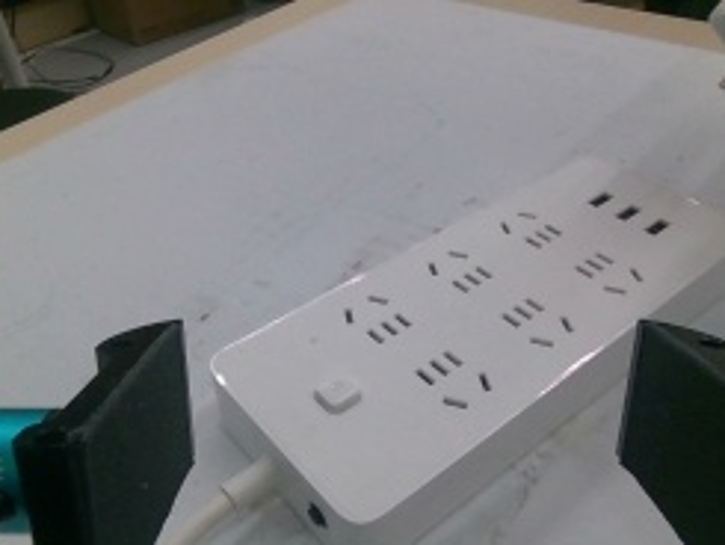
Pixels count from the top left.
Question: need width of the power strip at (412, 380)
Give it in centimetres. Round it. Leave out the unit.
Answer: 9

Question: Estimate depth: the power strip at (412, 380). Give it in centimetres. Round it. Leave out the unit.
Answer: 21

